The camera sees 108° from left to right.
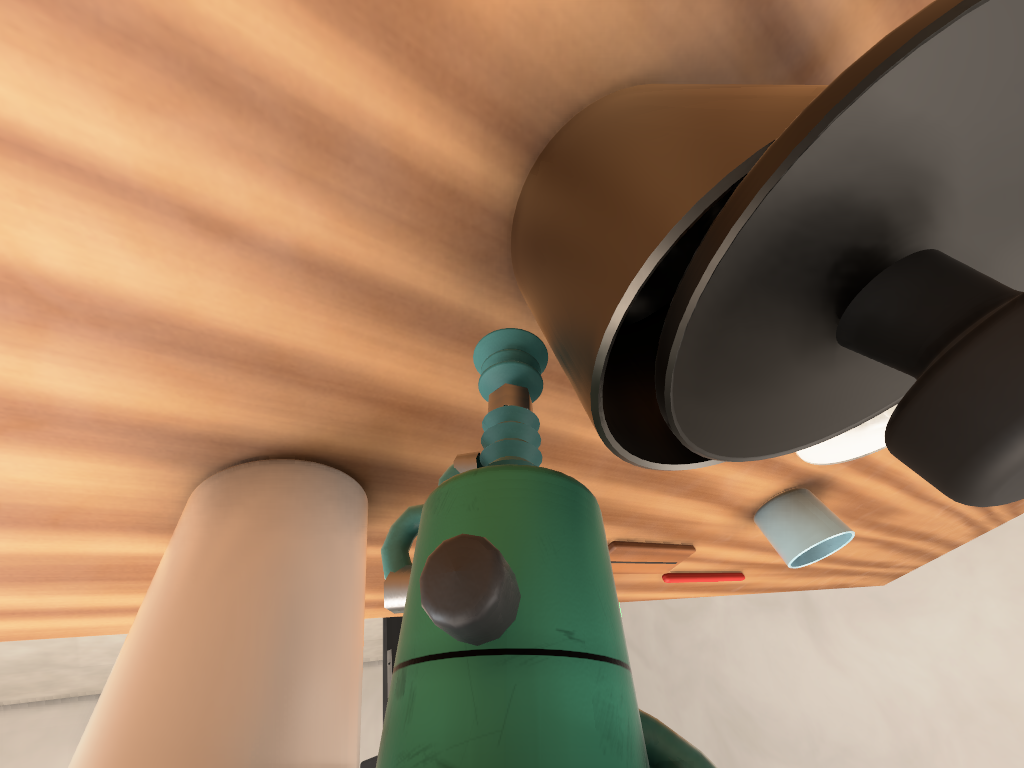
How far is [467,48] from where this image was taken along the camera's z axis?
0.354 ft

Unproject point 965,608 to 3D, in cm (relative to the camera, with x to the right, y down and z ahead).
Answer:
(187.4, 92.8, 154.3)

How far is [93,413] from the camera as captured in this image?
14.8cm

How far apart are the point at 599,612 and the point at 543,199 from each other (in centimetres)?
10.7

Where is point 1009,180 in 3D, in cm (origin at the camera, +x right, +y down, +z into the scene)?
(9.3, -3.8, 7.0)

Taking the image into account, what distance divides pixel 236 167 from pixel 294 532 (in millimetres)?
137

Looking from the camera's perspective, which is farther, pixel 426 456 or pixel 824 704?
pixel 824 704

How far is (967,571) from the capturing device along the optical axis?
1562mm

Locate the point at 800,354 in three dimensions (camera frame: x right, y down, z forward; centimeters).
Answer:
(6.7, -0.7, 8.7)

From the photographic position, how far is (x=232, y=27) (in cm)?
9.4

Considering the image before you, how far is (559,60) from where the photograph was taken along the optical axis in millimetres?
115

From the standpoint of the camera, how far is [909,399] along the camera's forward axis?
6.3 centimetres

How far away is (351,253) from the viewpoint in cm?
13.5

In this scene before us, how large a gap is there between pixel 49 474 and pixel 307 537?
0.370 feet

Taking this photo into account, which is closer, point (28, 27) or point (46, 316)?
point (28, 27)

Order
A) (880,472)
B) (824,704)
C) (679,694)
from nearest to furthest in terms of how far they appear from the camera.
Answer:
(880,472)
(824,704)
(679,694)

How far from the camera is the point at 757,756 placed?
198.0 centimetres

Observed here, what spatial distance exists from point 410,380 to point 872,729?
271.9 centimetres

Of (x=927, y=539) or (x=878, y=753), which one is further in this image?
(x=878, y=753)

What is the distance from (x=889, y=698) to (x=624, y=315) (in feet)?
8.79

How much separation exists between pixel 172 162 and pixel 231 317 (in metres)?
0.05

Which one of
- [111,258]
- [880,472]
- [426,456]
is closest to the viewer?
[111,258]

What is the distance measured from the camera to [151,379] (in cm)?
14.5
